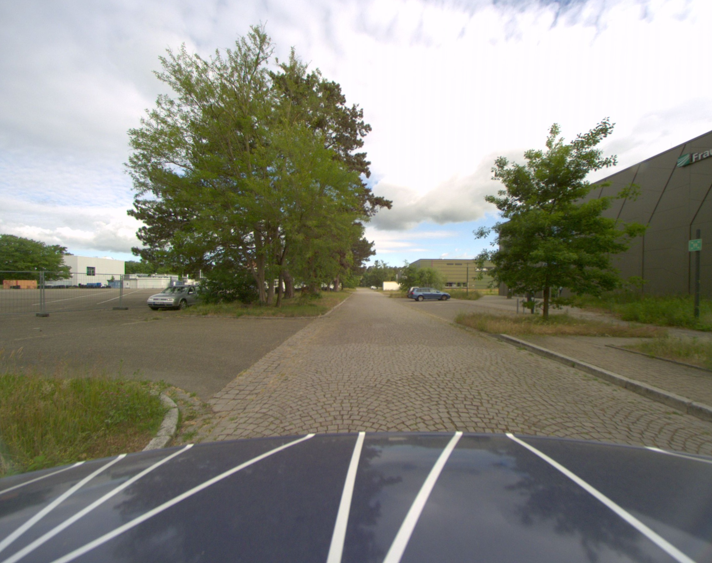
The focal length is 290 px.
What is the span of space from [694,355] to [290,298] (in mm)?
23058

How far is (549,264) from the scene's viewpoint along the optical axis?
913 centimetres

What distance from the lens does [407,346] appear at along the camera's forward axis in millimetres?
7715

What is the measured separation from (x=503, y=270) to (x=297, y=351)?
28.5 feet

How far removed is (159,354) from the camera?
683 cm

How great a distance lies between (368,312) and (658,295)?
18.1 m

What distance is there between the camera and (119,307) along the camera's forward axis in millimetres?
19603

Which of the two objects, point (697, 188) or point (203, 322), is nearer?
point (203, 322)

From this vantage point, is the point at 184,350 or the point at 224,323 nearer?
the point at 184,350

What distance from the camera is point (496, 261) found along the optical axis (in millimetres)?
10703

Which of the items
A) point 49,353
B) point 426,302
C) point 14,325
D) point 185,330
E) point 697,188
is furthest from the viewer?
point 426,302

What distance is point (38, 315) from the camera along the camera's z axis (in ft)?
47.4

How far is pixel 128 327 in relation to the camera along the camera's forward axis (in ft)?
37.1

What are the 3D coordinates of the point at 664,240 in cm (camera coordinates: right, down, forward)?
(1964, -262, 1779)

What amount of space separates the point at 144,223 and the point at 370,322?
16643mm

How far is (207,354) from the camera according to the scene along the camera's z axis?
6946mm

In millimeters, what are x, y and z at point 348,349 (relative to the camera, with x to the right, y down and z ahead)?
(-170, 1763, 7370)

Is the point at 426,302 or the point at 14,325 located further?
the point at 426,302

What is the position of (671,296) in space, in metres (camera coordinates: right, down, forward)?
(16.78, 0.81, 14.77)

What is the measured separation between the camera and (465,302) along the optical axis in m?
26.7

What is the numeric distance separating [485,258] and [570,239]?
9.42 ft

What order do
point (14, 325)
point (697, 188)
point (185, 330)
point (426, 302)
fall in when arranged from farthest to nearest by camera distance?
1. point (426, 302)
2. point (697, 188)
3. point (14, 325)
4. point (185, 330)

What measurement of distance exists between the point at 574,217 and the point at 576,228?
38 centimetres
